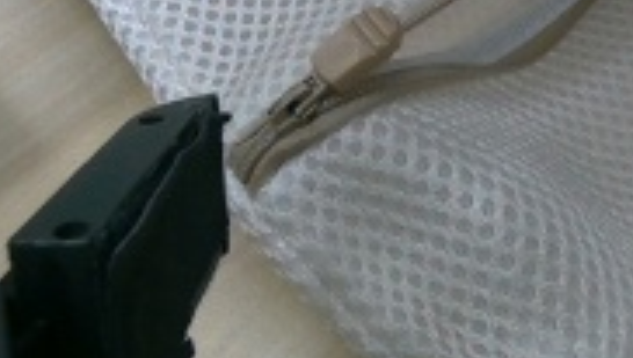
farther one between the spot at pixel (85, 241) and the spot at pixel (464, 123): spot at pixel (464, 123)
range to the spot at pixel (123, 85) (mm): 184
camera range gap the spot at pixel (283, 15) over the spot at pixel (161, 175) (mm): 92
farther target (the spot at pixel (78, 328), the spot at pixel (579, 234)): spot at pixel (579, 234)
estimated 3D distance, the spot at pixel (78, 328) to the spot at pixel (85, 241) (mm): 8
